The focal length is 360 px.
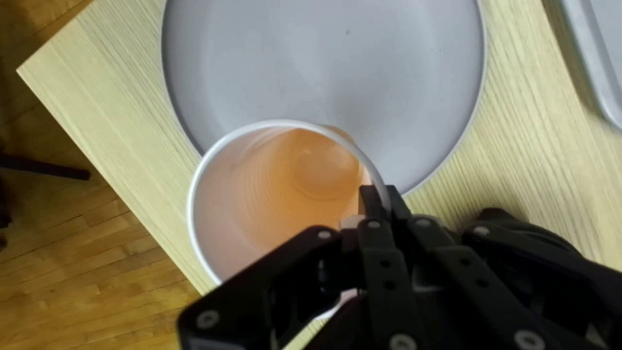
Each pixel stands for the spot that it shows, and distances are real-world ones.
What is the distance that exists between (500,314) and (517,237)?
5.2 centimetres

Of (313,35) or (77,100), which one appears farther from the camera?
(77,100)

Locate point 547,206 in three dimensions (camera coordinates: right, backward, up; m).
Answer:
(0.206, -0.313, -0.028)

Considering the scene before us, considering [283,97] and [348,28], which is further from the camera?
[283,97]

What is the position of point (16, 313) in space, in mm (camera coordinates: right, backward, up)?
(-1402, -1687, -653)

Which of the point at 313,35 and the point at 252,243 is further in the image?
the point at 313,35

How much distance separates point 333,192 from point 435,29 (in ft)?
0.481

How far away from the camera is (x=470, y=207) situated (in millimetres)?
327

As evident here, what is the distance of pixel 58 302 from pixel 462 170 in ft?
6.207

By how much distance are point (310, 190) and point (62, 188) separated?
55.51 inches

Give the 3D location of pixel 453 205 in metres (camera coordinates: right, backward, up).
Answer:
(0.129, -0.329, -0.028)

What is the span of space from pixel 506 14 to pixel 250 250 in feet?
0.811

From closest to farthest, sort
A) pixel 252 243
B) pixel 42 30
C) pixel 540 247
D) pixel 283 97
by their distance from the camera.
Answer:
pixel 540 247 < pixel 252 243 < pixel 283 97 < pixel 42 30

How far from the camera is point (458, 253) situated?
104 millimetres

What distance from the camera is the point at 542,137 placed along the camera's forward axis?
291 millimetres

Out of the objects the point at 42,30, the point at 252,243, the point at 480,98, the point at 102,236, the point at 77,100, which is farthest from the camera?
the point at 102,236

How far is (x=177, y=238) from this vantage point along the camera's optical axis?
0.403m

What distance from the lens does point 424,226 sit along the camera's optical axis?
0.418 feet

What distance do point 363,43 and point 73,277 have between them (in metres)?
1.699

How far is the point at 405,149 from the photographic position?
1.024 ft

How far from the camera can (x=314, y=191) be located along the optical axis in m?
0.260

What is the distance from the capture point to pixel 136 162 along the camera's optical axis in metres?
0.374

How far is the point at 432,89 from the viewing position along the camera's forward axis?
11.39 inches
